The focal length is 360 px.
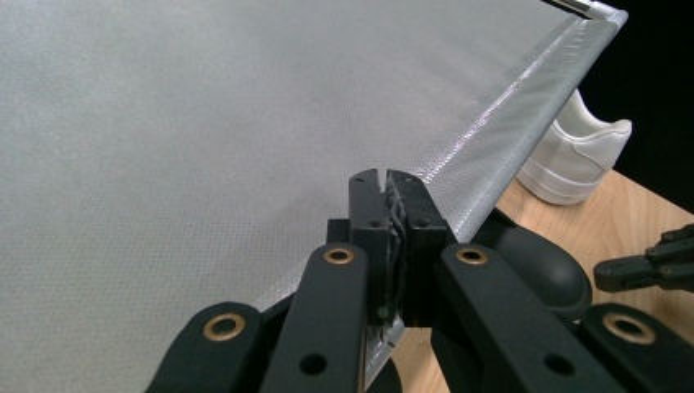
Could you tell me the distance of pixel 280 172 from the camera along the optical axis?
148 millimetres

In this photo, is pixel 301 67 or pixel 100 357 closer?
pixel 100 357

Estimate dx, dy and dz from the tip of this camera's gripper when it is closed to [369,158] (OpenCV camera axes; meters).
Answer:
(0.000, -0.020, 0.051)

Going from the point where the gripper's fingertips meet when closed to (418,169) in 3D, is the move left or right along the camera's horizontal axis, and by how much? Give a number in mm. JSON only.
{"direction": "right", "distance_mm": 21}

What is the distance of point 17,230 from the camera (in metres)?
0.10

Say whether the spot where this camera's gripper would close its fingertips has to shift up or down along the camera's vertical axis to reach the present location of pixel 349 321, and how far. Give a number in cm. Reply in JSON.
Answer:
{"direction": "down", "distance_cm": 1.8}

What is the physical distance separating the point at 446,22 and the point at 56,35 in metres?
0.22

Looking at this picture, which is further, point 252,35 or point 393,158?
point 252,35

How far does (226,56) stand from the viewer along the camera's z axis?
0.18 meters

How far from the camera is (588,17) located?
0.27 metres

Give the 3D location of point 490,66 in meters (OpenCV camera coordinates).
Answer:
(0.084, -0.077, 0.208)

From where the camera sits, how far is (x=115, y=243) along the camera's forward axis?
0.11 metres

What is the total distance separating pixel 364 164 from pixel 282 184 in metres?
0.04

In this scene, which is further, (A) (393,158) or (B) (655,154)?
(B) (655,154)

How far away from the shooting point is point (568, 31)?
0.24 meters

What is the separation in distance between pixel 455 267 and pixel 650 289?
420mm

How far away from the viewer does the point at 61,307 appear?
94mm

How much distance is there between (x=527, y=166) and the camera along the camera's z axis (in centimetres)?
40.9

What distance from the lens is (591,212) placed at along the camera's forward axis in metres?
0.42

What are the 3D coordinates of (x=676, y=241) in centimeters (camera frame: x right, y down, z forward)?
(28.0, 3.8, 29.9)

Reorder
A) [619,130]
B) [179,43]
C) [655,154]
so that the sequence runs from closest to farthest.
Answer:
1. [179,43]
2. [619,130]
3. [655,154]

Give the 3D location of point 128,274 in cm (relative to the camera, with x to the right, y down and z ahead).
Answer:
(-6.3, 2.2, 10.2)

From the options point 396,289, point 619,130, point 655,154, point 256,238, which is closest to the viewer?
point 396,289

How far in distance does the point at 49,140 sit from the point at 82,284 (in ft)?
0.27

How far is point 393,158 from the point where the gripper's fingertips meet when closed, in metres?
0.06

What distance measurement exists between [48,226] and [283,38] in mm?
145

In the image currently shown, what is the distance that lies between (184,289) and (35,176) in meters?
0.07
